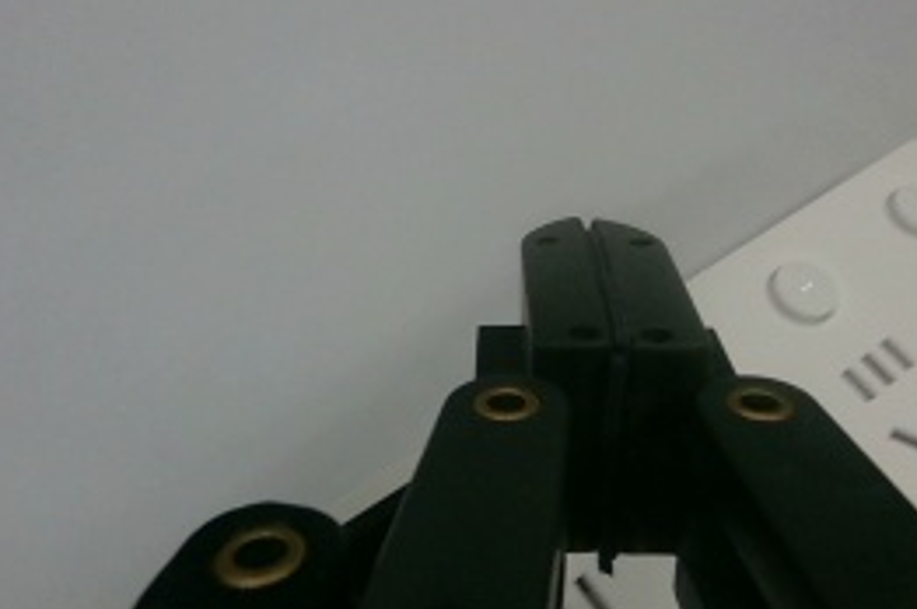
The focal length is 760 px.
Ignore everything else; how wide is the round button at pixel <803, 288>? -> Approx. 1.4 cm
